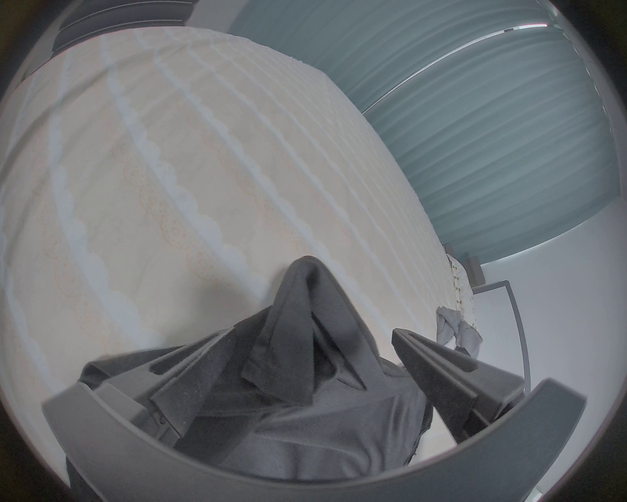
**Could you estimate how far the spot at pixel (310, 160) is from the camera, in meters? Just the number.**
0.222

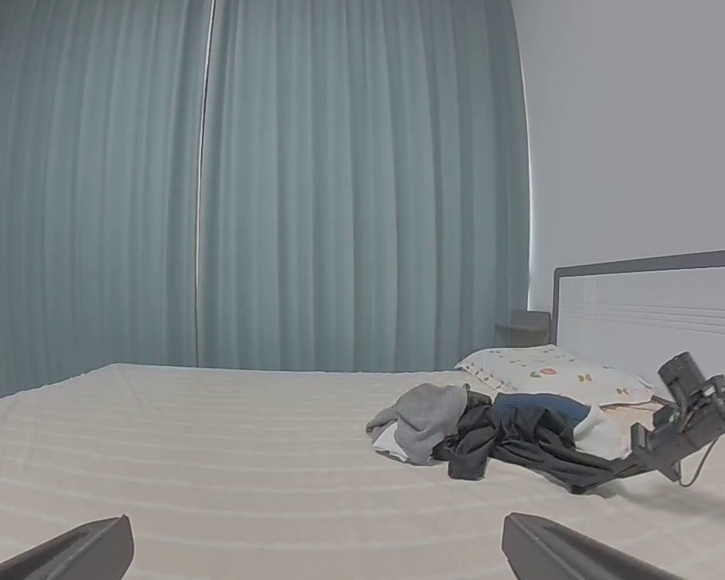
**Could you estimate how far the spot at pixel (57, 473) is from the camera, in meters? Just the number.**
0.531

